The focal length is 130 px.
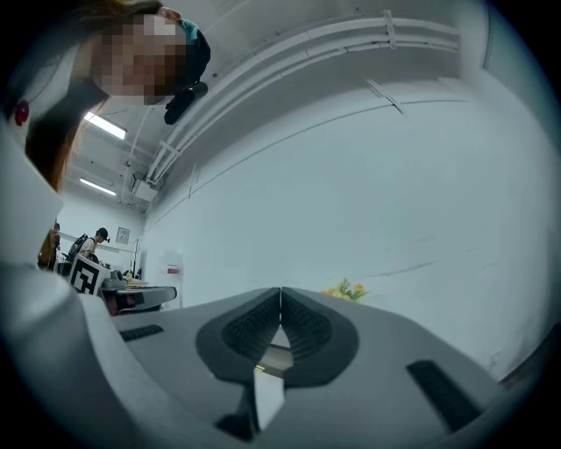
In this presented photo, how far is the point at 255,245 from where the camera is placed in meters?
0.80

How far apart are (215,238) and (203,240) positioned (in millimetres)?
179

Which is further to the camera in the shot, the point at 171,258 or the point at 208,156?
the point at 208,156

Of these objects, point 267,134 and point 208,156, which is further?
point 208,156

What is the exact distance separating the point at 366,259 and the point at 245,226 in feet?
2.38

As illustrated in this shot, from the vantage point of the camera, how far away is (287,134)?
0.91 m

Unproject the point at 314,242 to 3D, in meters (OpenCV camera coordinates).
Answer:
(0.156, 0.100, 0.640)

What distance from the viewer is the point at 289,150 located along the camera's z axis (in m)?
0.86

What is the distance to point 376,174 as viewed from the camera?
1.842 ft

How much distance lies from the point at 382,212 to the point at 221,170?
1.37 metres

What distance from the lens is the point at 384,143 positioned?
0.56 metres

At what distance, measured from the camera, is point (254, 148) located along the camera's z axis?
1.06 m

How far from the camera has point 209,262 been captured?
3.224ft

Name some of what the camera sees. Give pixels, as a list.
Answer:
- container [278, 357]

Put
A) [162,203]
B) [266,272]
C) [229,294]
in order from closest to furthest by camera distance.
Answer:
[266,272] → [229,294] → [162,203]

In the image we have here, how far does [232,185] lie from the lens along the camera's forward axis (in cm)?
106.7

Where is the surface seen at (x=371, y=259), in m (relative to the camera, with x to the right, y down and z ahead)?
(0.380, 0.159, 0.498)

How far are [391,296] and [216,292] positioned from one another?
107.9cm
